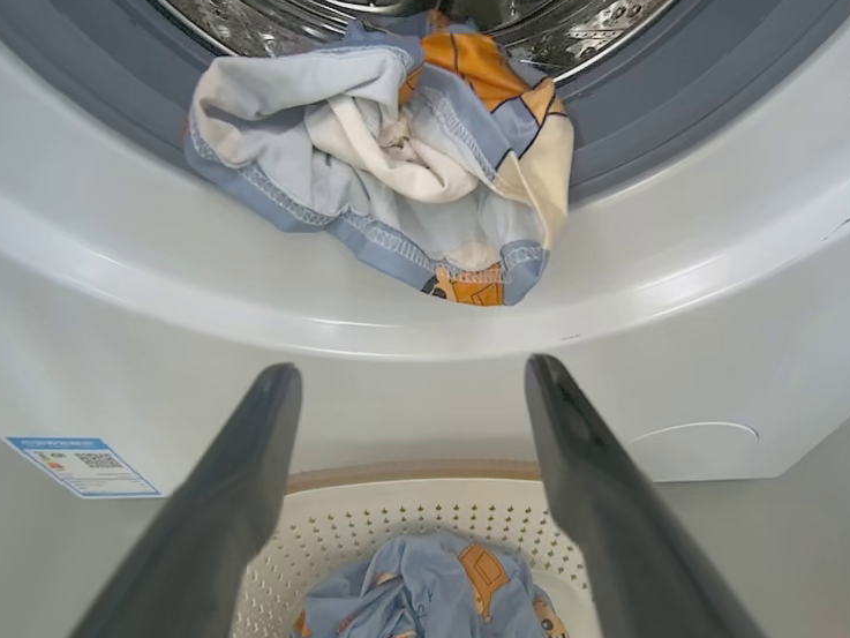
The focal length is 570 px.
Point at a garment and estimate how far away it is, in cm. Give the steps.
Position in the image: (382, 139)
Edge pixels: (217, 59), (566, 213)
Apparent span = sqrt((566 - 217)**2 + (213 - 59)**2) = 381 px
Actual span ~ 13.7 cm
Distance from the camera = focal length * actual span / apparent span = 570 * 13.7 / 381 = 20.5 cm
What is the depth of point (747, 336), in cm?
30.1
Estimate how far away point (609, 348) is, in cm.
30.4
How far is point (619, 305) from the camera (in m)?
0.287
